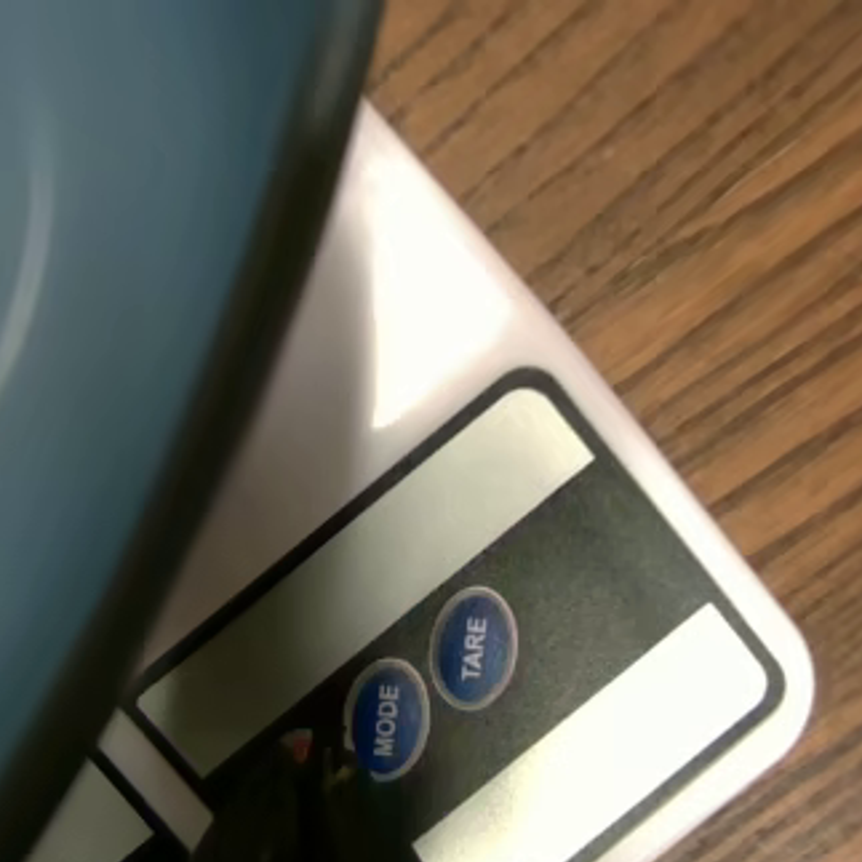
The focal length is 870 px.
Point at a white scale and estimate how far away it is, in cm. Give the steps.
Position in the image: (455, 476)
Edge pixels: (195, 546), (728, 798)
Apparent size = sqrt((728 - 195)**2 + (798 - 546)**2) = 590 px
Real size ~ 7.6 cm
Distance from the camera = focal length * real size / apparent size = 870 * 7.6 / 590 = 11.2 cm
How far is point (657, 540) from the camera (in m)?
0.11
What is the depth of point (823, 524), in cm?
12.6
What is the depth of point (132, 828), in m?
0.11
